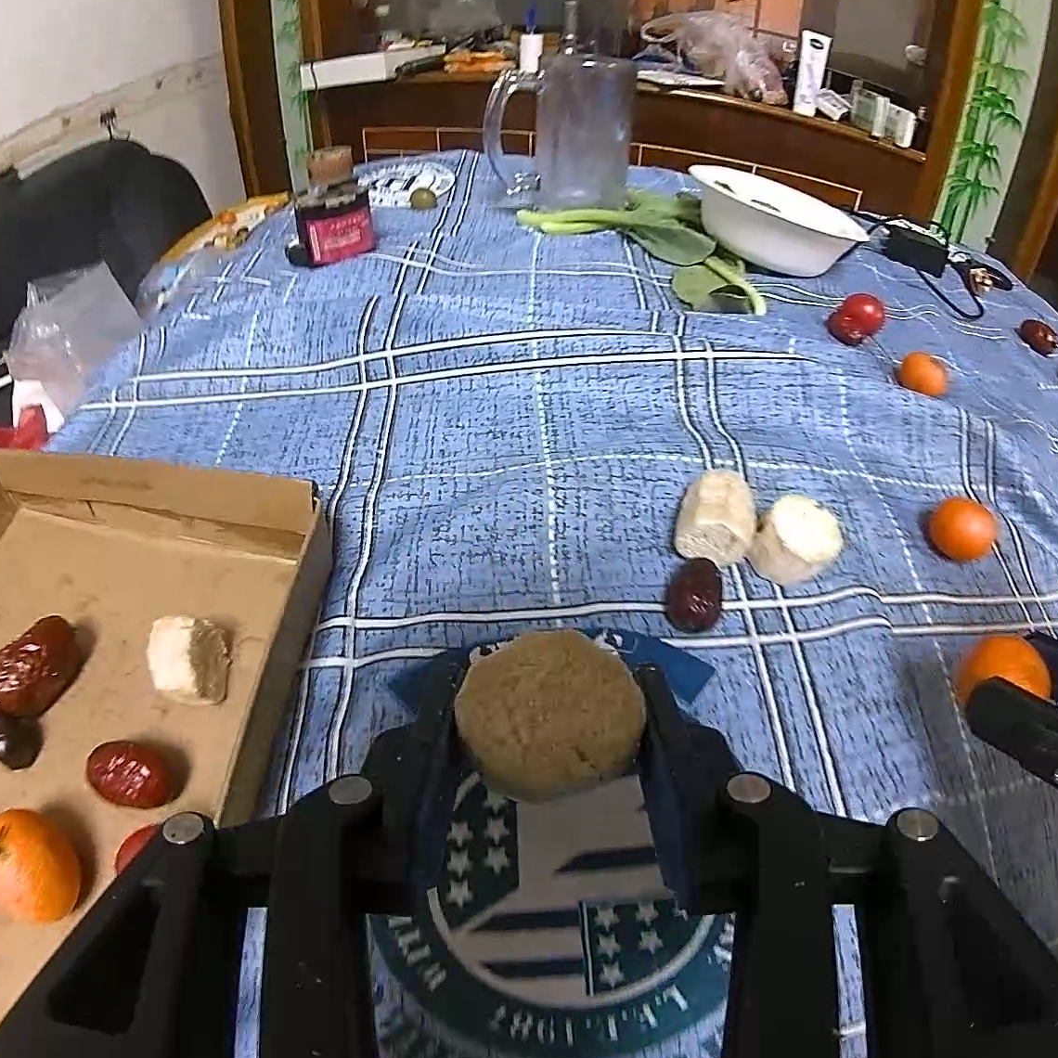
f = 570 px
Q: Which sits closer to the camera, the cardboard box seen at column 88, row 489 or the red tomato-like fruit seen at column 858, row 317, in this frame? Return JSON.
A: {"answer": "cardboard box"}
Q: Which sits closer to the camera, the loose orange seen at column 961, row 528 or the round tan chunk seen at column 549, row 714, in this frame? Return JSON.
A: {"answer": "round tan chunk"}
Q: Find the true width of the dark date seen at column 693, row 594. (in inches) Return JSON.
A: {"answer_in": 0.8}
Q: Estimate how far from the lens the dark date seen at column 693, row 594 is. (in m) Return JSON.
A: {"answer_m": 0.186}
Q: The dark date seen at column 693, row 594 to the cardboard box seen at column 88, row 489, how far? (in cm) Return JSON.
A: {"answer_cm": 24.9}
